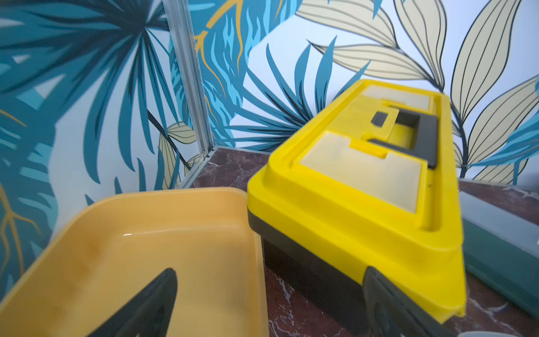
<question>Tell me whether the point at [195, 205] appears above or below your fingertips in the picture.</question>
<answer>above</answer>
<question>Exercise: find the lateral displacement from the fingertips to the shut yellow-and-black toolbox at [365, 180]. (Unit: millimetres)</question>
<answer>right: 81</answer>
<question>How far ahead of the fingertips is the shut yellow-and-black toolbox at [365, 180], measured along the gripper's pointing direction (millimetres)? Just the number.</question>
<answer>75</answer>
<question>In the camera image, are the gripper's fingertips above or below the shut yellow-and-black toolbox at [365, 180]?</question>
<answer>below</answer>
